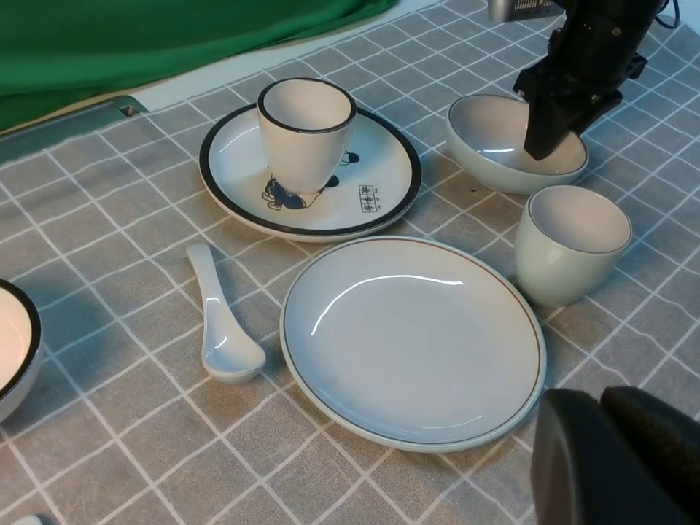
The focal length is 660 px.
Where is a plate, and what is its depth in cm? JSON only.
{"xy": [413, 341], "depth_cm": 46.2}
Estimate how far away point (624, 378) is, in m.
0.467
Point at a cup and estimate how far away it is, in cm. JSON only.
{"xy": [306, 110], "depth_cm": 53.2}
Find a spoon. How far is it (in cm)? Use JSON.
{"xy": [232, 352], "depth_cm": 43.5}
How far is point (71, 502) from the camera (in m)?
0.368
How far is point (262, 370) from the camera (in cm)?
43.9
